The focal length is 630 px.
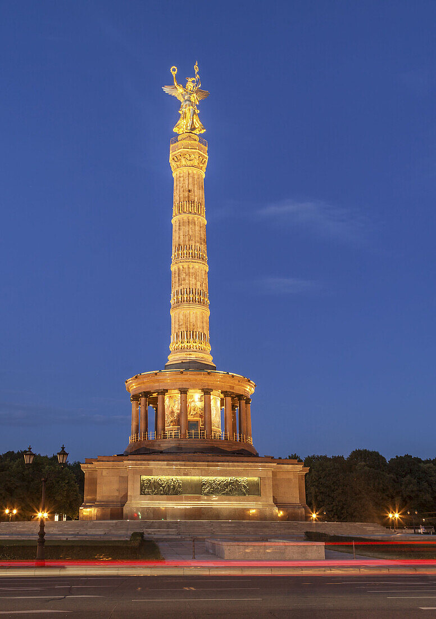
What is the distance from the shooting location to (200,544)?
96.7 ft

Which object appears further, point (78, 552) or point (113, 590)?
point (78, 552)

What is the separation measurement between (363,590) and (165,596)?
4.68 m

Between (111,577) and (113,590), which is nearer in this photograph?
(113,590)

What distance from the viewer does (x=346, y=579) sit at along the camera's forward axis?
1717 cm

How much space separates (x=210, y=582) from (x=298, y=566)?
4.35 metres

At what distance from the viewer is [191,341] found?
5056cm

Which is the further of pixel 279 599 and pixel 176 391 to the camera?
pixel 176 391

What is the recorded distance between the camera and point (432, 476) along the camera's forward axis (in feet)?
239

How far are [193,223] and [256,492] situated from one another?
2350cm

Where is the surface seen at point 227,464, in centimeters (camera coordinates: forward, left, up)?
(4084, -64, -1001)

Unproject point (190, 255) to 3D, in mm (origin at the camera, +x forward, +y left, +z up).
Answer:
(52938, 2283, 4542)

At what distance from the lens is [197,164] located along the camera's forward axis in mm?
55781

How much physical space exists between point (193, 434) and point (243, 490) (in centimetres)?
722

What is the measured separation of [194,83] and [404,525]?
2042 inches

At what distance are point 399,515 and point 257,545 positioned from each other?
55.2 metres

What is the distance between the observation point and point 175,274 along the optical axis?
52.8 meters

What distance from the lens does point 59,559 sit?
21.5m

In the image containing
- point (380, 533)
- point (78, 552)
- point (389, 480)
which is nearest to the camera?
point (78, 552)

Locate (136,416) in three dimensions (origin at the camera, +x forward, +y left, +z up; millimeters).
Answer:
(49938, 6460, -8414)

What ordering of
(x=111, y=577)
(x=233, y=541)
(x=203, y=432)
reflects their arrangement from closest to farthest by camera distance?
(x=111, y=577), (x=233, y=541), (x=203, y=432)

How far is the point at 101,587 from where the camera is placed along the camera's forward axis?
14.9m

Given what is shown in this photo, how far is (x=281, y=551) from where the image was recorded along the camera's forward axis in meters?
21.8
